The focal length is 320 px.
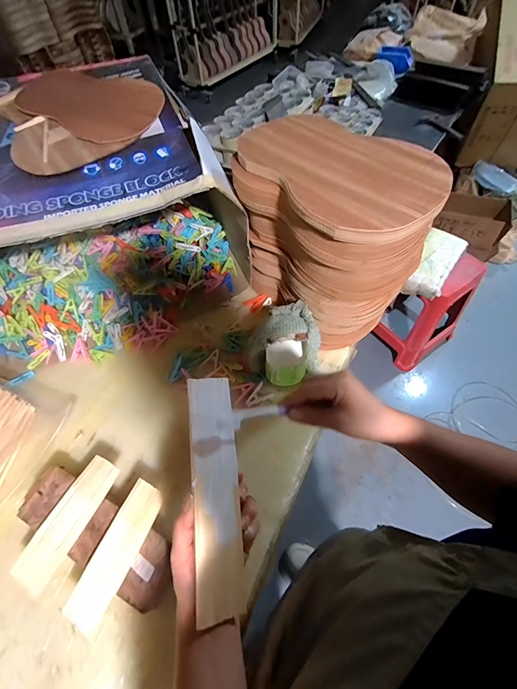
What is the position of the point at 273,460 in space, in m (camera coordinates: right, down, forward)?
(0.026, 0.204, 0.559)

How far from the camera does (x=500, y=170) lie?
170.8 centimetres

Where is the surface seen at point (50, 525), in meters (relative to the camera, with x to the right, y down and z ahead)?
(-0.307, 0.268, 0.470)

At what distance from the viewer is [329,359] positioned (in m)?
0.68

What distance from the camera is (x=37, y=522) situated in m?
0.48

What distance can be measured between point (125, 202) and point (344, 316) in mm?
418

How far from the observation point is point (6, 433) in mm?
573

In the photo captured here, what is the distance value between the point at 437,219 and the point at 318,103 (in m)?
0.79

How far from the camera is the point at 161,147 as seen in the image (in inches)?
21.96

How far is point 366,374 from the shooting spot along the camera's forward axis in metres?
1.54

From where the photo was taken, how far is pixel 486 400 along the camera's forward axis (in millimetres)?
1439

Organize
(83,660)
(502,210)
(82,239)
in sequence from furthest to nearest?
(502,210)
(82,239)
(83,660)

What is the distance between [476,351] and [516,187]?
943 mm

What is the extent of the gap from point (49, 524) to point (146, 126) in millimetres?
670

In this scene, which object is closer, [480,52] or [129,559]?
[129,559]

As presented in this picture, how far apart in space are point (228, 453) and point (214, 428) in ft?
0.10

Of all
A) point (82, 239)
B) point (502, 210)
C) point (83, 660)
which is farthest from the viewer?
point (502, 210)

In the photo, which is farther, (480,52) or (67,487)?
(480,52)

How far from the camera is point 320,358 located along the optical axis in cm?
67.1

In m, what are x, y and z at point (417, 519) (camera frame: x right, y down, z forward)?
(0.606, 0.666, 1.213)

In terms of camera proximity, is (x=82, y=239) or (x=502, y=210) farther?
(x=502, y=210)

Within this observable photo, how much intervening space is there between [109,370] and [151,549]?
0.36 m

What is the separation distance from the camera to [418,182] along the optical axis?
1.496 feet
